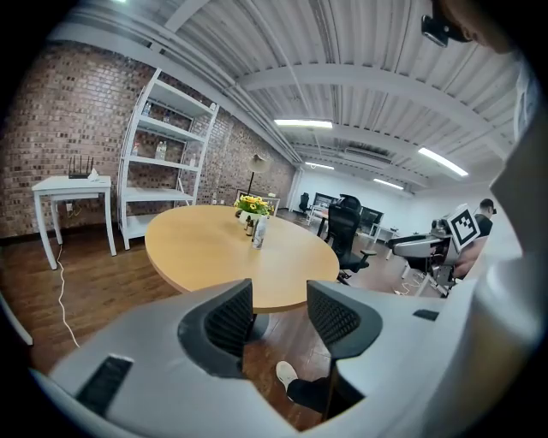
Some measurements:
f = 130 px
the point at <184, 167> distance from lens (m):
1.420
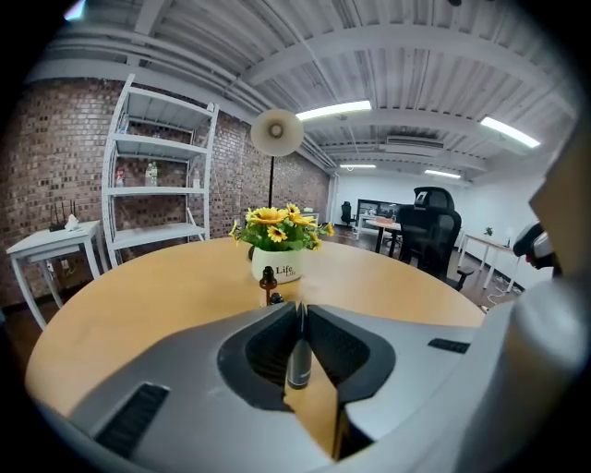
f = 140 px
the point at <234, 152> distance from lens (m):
2.081
